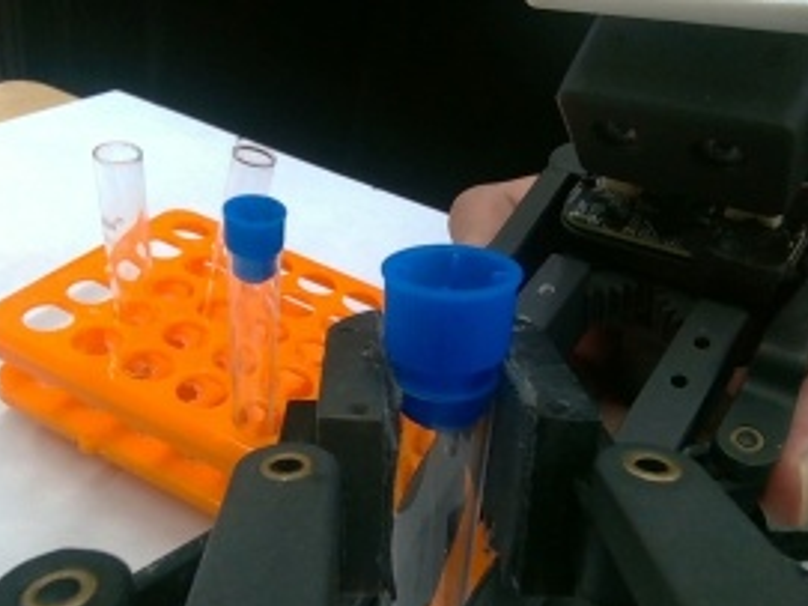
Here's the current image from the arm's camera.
Horizontally in the photo, is the path from the blue-capped tube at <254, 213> to the blue cap at <439, 368> to the right or to the left?
Options: right | left
-> right
Using the blue cap at <439, 368> as the baseline, is the blue-capped tube closer to the camera or farther from it?
Options: farther | closer
-> farther
Is the blue-capped tube over 3 centimeters across?
Options: Yes | No
-> No
The blue cap at <439, 368> won't move. To reach it, does the blue-capped tube go up or down in the image?
Options: up | down
-> down
